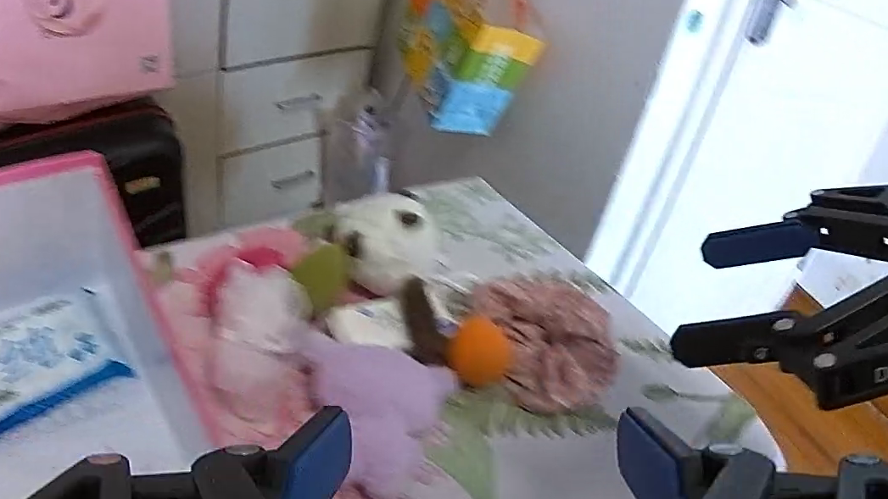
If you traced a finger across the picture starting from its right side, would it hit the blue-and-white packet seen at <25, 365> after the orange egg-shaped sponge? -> yes
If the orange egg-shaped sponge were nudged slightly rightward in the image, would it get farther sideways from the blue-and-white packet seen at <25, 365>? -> yes
